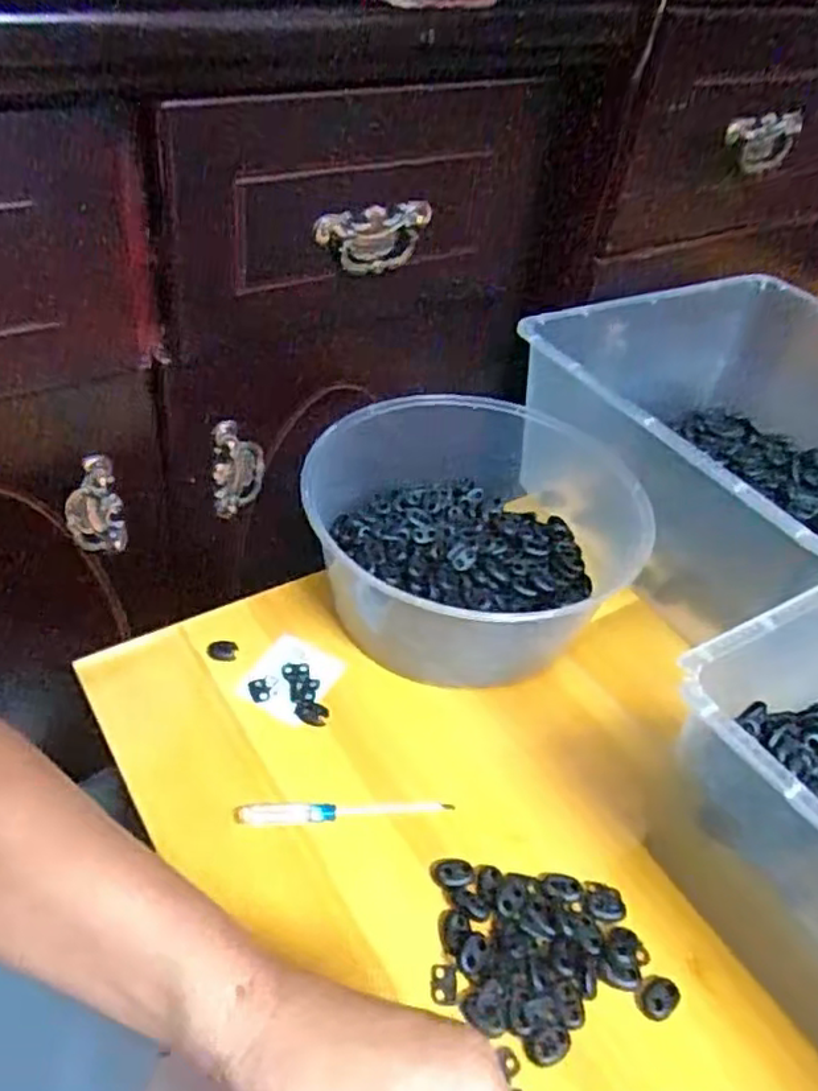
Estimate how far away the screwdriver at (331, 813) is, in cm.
44.9
